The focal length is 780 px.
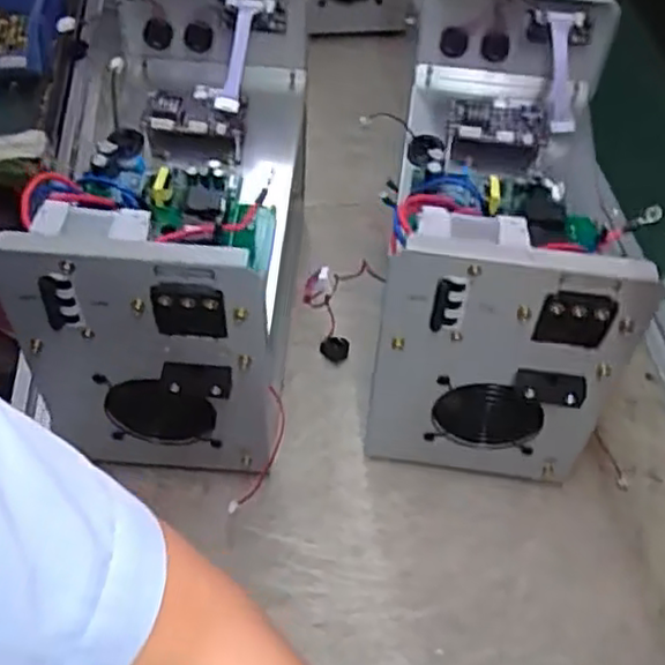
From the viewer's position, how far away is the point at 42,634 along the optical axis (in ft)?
0.78

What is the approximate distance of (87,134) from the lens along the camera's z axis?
1.02m

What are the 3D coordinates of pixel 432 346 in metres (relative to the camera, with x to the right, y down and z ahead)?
(0.074, 0.011, 0.576)

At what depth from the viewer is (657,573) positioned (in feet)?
2.17

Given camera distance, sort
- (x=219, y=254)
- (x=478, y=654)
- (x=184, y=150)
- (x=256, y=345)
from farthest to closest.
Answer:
(x=184, y=150) > (x=478, y=654) > (x=256, y=345) > (x=219, y=254)

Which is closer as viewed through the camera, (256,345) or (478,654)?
(256,345)

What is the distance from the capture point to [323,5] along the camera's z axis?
3.693 ft

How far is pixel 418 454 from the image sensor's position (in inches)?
27.25

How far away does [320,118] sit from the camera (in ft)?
3.37

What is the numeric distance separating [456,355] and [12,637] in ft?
1.31

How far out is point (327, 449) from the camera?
730 millimetres

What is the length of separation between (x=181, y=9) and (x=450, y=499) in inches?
20.52

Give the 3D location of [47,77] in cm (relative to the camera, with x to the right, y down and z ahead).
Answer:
(-37.3, -33.4, 102.0)

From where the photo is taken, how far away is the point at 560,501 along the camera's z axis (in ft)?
2.31

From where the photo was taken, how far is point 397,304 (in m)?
0.55

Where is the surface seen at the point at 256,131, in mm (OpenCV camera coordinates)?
(-82, -218, 843)

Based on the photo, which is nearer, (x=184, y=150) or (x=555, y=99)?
(x=184, y=150)

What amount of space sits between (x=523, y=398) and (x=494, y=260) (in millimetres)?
143

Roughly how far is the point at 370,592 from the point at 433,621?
0.184 ft

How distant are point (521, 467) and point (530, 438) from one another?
0.154ft

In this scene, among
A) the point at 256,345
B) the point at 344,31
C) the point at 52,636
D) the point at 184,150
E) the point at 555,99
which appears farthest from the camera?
the point at 344,31

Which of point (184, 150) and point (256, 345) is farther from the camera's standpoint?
point (184, 150)

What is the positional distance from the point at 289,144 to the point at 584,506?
0.48m
